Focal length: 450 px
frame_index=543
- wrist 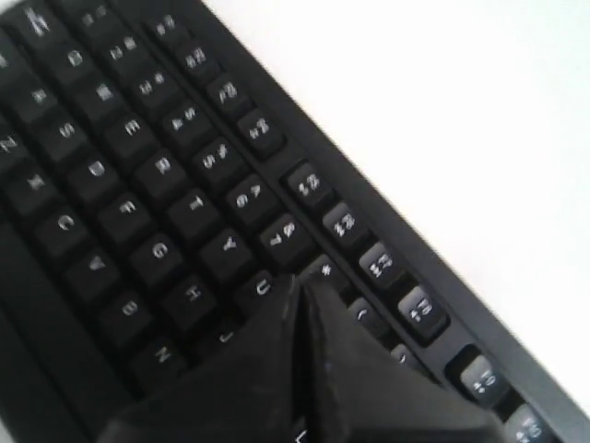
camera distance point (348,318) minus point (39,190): -7.1 centimeters
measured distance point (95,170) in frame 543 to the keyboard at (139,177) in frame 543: 1.6 centimeters
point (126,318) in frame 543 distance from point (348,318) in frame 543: 9.0 centimeters
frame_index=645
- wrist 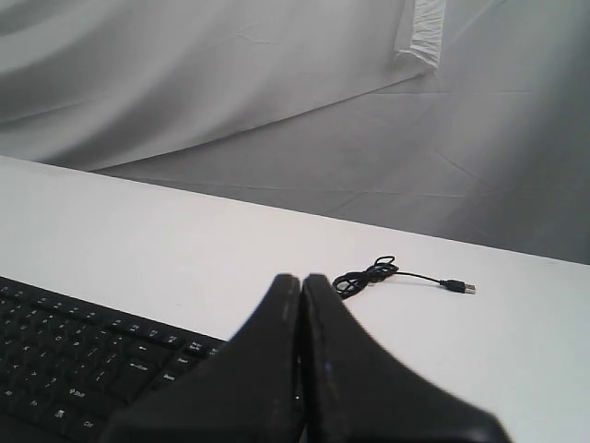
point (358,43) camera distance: 106.5 centimeters
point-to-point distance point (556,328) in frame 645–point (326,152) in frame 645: 78.5 centimeters
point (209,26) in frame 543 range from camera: 18.2 centimeters
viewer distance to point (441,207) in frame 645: 116.6 centimeters
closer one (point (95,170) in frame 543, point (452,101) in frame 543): point (95,170) in frame 543
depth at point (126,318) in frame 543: 14.9 centimeters
